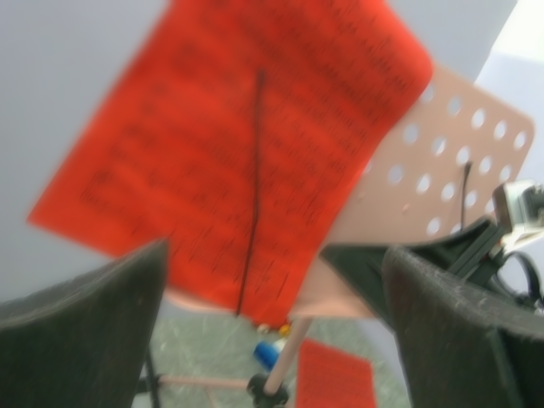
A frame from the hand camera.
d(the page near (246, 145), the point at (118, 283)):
201 mm
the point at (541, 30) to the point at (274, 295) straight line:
943 mm
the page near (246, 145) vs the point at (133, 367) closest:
the point at (133, 367)
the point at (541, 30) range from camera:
825 mm
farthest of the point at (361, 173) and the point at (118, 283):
the point at (361, 173)
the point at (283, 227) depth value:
323 mm
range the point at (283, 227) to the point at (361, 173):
96 mm
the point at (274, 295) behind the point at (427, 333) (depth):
223 mm
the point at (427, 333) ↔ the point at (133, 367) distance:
91 mm
